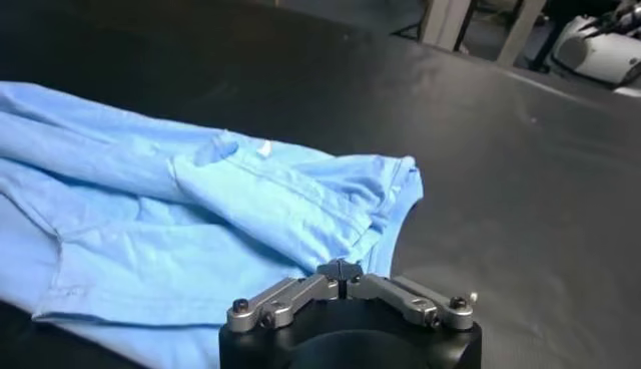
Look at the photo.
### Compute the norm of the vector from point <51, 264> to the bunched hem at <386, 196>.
They're about 251 millimeters apart.

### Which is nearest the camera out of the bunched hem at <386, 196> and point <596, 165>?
The bunched hem at <386, 196> is closest.

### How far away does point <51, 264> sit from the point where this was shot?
Depth: 228 millimeters.

